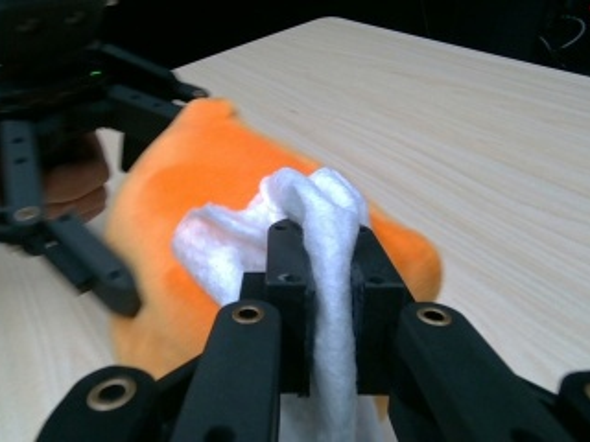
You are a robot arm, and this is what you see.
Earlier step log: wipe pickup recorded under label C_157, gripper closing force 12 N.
Is distance camera to the surface at column 78, row 34 smaller than 40 centimeters? Yes or no? yes
What's the camera depth reading for the white wipe at column 319, row 240? Tell me briefly. I'd estimate 9.0 centimeters.
Does the surface at column 570, row 41 appear deeper in the image than the surface at column 522, row 231? Yes or no? yes
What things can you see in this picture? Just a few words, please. Robot grippers, white cloth, orange plush-like object, wooden table
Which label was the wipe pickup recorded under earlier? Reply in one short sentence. The wipe pickup was recorded under label C_157.
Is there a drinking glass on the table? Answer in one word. No
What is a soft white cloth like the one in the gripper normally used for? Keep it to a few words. Wiping and cleaning things
